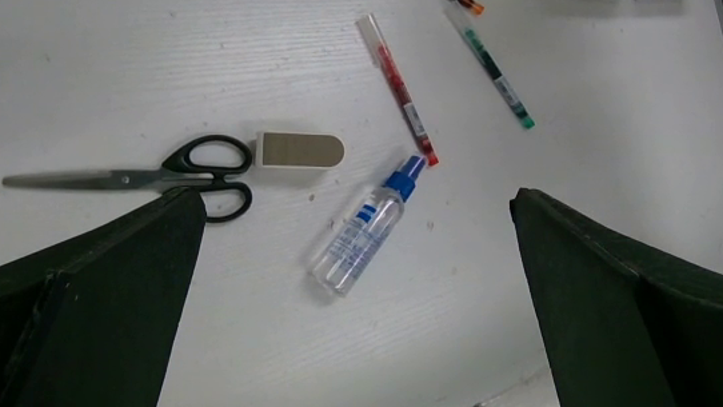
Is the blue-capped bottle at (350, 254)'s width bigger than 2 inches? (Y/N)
N
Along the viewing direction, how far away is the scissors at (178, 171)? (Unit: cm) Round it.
Approx. 37 centimetres
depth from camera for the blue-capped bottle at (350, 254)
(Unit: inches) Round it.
Approx. 16 inches
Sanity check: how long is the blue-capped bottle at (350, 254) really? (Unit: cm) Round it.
Approx. 13 centimetres
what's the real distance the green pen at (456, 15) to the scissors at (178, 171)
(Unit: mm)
Approx. 283 millimetres
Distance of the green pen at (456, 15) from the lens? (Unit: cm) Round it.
Approx. 49 centimetres
